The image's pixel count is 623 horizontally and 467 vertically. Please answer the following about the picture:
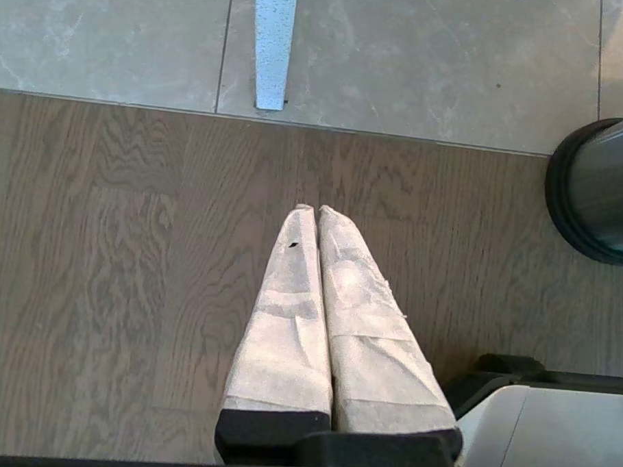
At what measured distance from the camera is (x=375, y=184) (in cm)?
70.5

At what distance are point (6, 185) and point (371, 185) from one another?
55.5cm

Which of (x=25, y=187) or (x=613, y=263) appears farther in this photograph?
(x=613, y=263)

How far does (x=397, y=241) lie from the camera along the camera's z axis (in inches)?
27.47

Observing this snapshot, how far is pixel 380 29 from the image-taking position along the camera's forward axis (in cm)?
73.8

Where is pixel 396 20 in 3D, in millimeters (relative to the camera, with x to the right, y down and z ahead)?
(135, -345, 744)

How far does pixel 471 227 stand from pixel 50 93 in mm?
686

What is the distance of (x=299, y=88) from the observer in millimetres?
709

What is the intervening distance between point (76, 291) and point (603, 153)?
77.9 centimetres

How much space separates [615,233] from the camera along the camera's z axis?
26.12 inches

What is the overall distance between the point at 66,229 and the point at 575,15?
88.7 cm

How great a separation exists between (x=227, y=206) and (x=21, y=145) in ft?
1.07

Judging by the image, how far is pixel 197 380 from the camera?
632mm

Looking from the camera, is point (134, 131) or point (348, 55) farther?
point (348, 55)

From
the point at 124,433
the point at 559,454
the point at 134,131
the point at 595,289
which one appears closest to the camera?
the point at 559,454

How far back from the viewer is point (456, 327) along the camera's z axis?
692mm

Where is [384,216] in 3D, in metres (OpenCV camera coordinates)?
(0.110, -0.025, 0.700)

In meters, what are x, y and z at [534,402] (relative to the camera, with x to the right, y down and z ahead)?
(0.207, 0.159, 0.430)

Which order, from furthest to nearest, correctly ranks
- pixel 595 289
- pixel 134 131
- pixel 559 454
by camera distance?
pixel 595 289
pixel 134 131
pixel 559 454

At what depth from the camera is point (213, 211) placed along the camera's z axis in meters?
0.67

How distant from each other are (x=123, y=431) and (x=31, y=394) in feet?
0.47

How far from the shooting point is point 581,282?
72.4 cm

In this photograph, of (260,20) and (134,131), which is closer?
(260,20)
